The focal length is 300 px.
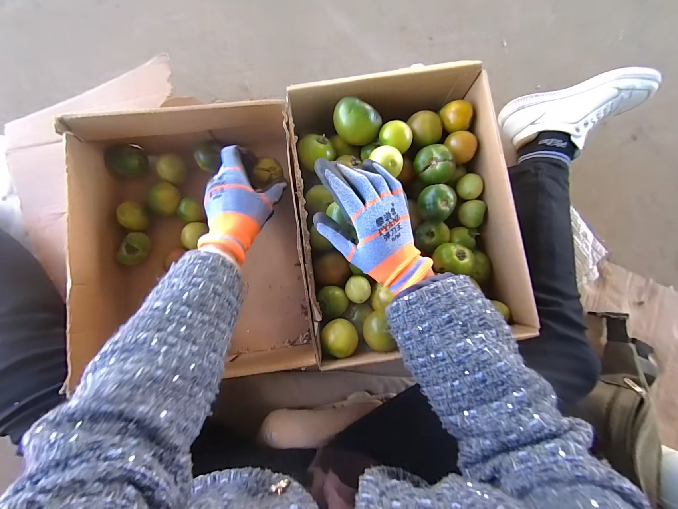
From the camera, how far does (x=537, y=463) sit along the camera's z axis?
0.243 m

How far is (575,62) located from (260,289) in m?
0.814

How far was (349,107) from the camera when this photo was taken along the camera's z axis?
1.281 ft

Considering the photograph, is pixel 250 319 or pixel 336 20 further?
pixel 336 20

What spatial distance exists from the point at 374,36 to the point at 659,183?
2.250ft

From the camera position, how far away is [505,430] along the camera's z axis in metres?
0.268

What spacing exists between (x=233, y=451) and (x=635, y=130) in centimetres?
103.0

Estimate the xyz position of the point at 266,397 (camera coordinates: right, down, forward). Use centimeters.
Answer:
(-12.0, 23.5, 48.9)

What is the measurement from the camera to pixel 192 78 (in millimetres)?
601

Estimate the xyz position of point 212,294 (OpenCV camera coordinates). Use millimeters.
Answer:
(-129, 41, 304)

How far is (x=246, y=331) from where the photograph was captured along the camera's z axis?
0.454 meters

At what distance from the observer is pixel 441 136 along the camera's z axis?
42.1cm

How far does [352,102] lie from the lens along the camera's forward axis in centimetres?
39.0

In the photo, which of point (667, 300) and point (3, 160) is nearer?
point (3, 160)

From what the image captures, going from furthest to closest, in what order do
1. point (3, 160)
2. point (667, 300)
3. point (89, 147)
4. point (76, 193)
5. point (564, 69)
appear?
point (564, 69) > point (667, 300) > point (3, 160) > point (89, 147) > point (76, 193)

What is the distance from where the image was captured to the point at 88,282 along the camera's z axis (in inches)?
14.09

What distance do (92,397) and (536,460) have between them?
13.80 inches

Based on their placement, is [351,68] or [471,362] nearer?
[471,362]

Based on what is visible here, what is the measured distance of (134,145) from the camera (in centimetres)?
43.8

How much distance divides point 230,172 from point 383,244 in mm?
208

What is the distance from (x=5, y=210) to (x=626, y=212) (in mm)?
1116

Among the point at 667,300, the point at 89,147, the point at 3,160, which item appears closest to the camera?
the point at 89,147

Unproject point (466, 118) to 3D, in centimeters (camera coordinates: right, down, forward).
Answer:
(17.8, -18.9, 41.4)
